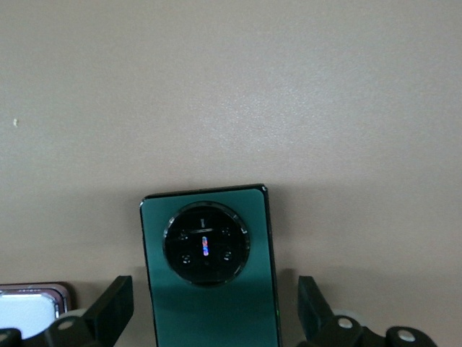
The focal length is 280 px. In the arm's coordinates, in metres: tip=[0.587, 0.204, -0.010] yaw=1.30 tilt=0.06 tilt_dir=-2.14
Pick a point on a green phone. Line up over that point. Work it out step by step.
Green phone: at (209, 272)
Where the gripper would land: (215, 282)
Offset right in the picture ≈ 0.000 m
Offset up in the picture ≈ 0.012 m
Picture right, in the arm's axes = (cos(yaw), sin(yaw)) = (cos(1.30), sin(1.30)) = (0.267, 0.964)
Picture up, in the arm's axes = (-sin(yaw), cos(yaw)) = (-0.964, 0.267)
Move = offset right × picture right + offset up × picture up = 0.000 × (0.267, 0.964) + 0.012 × (-0.964, 0.267) = (-0.012, 0.003) m
Target = tip + move = (0.587, 0.204) + (-0.012, 0.003) = (0.575, 0.207) m
Length of the move = √((-0.012)² + 0.003²) = 0.012 m
Lined up before moving (within 0.02 m)? 0.012 < 0.02, so yes
